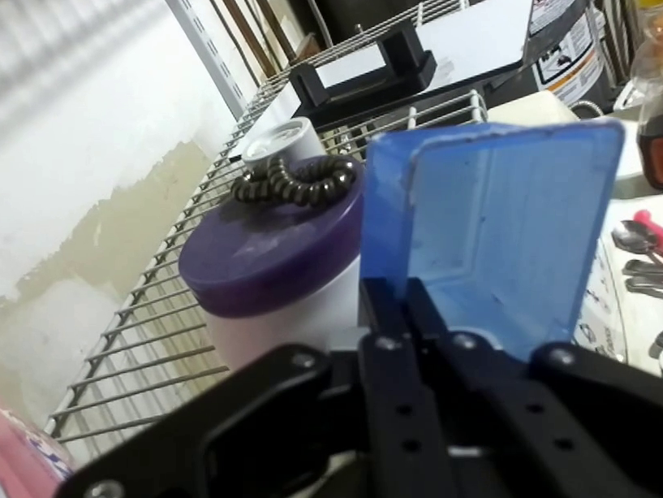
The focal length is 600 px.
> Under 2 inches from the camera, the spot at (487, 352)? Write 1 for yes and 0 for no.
0
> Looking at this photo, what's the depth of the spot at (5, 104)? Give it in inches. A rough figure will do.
About 18 inches.
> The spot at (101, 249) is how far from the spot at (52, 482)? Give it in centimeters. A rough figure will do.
About 35 centimeters.
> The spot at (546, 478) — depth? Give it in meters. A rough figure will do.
About 0.08 meters.
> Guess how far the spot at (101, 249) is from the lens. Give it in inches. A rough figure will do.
About 20 inches.
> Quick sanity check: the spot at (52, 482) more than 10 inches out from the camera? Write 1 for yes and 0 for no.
0
